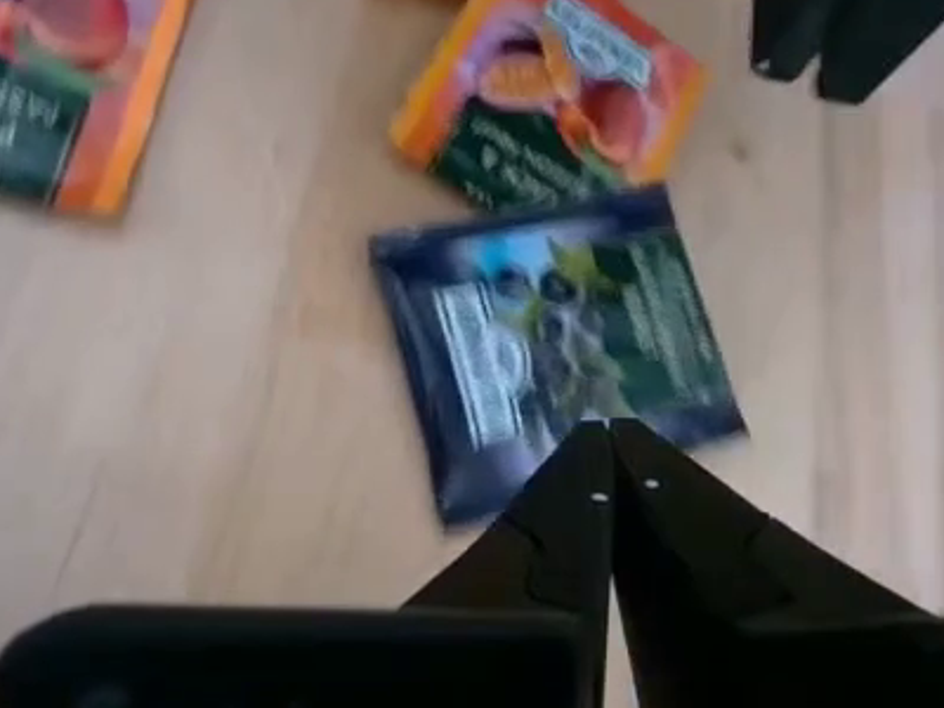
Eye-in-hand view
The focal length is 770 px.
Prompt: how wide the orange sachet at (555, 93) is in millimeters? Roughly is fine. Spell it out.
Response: Sixty-five millimetres.

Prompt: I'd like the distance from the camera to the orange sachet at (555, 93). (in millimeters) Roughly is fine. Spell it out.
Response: One hundred eighty-nine millimetres.

